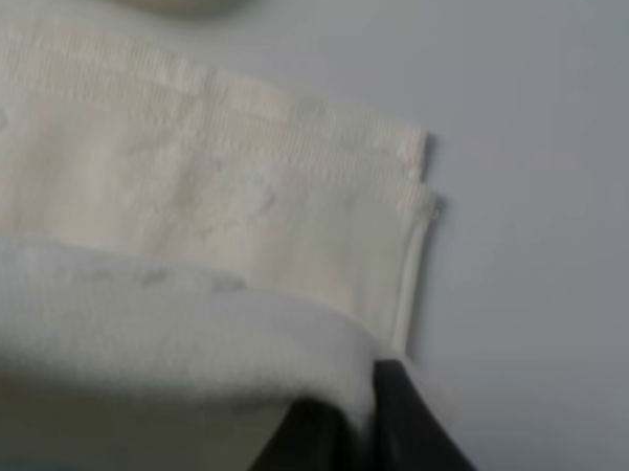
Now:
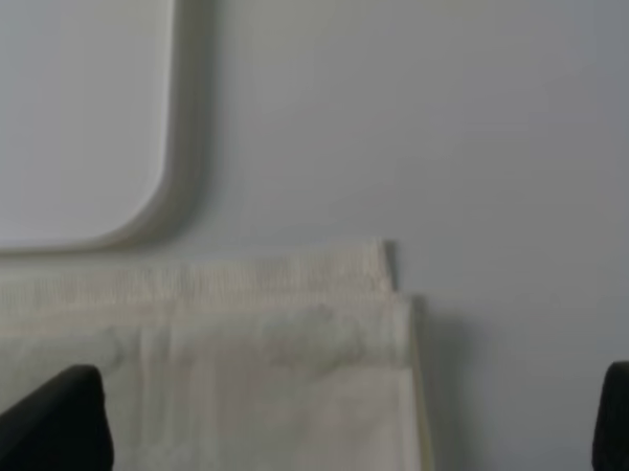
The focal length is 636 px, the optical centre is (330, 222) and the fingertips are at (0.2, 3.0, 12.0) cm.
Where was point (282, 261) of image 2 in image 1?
[317, 105]
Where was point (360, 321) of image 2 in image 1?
[382, 197]
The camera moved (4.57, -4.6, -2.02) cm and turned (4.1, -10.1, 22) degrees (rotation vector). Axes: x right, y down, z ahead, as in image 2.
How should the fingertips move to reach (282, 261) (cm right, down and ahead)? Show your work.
Same point in image 1: (317, 105)
Lens distortion: small
Corrected for the turn = (317, 105) rotated by (-4.1, 10.1, -22) degrees = (392, 142)
Parallax in y = 142 − 261 = -119 px
Pixels from centre = 142 − 222 = -80 px
Depth = (focal length × move down − pixels from centre × move ahead) ÷ parallax = (636 × (-4.6) − (-80) × (-2.02)) ÷ (-119) = (-2925.6 − 161.6) ÷ (-119) = -3087.2 ÷ (-119) = 25.9 cm
Right of the camera = (x − centre x) × depth ÷ focal length = (282 − 330) × 25.9 ÷ 636 = -2.0 cm
Down from the camera = (y − centre y) × depth ÷ focal length = (261 − 222) × 25.9 ÷ 636 = 1.6 cm
Offset = (right, down, depth) − fingertips = (-2.0, 1.6, 25.9) − (0.2, 3.0, 12.0) = (-2.2, -1.4, 13.9) cm
Is that point where the fingertips would close? no
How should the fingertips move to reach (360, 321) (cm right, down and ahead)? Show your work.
Same point in image 1: (382, 197)
Lens distortion: small
Corrected for the turn = (382, 197) rotated by (-4.1, 10.1, -22) degrees = (490, 202)
Parallax in x = 490 − 360 = 130 px
Pixels from centre = 490 − 330 = 160 px
Depth = (focal length × move right − pixels from centre × move ahead) ÷ parallax = (636 × 4.57 − 160 × (-2.02)) ÷ 130 = (2906.52 − (-323.2)) ÷ 130 = 3229.72 ÷ 130 = 24.8 cm
Right of the camera = (x − centre x) × depth ÷ focal length = (360 − 330) × 24.8 ÷ 636 = 1.2 cm
Down from the camera = (y − centre y) × depth ÷ focal length = (321 − 222) × 24.8 ÷ 636 = 3.9 cm
Offset = (right, down, depth) − fingertips = (1.2, 3.9, 24.8) − (0.2, 3.0, 12.0) = (1.0, 0.9, 12.8) cm
Is that point where the fingertips would close? no
